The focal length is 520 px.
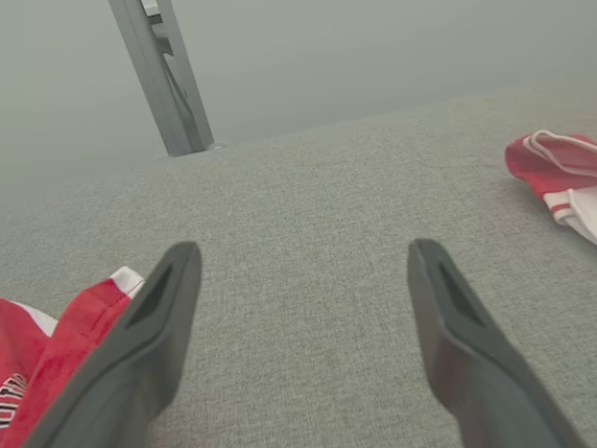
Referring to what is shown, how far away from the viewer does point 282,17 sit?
0.646 metres

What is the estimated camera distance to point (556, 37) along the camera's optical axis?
67.5 centimetres

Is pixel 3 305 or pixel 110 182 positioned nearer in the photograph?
pixel 3 305

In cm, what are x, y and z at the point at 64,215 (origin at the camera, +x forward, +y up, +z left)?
(38.2, 0.7, 17.2)

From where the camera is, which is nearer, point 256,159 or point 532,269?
point 532,269

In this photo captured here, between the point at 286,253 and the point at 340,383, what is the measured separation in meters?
0.090

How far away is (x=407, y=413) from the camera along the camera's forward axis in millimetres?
203

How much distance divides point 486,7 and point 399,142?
15.17 inches

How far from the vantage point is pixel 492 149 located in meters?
0.343

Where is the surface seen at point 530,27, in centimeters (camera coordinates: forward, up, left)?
(66.6, 26.1, -31.1)

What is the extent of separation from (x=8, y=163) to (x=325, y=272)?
652mm

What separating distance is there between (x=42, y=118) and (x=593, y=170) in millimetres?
683

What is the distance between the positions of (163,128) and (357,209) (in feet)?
1.620

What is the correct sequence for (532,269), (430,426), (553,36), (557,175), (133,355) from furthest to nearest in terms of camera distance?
(553,36), (557,175), (532,269), (430,426), (133,355)

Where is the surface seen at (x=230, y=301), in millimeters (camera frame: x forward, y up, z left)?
(265, -38, 34)

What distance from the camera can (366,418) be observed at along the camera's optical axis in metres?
0.204

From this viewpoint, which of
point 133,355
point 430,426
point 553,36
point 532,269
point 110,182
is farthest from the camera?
point 553,36

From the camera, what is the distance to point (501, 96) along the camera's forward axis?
42.1cm

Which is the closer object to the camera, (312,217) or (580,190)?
(580,190)

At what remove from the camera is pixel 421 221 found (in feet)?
0.948

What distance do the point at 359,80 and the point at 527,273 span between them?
0.512 metres

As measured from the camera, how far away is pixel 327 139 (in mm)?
411

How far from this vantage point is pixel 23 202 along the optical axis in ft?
1.399
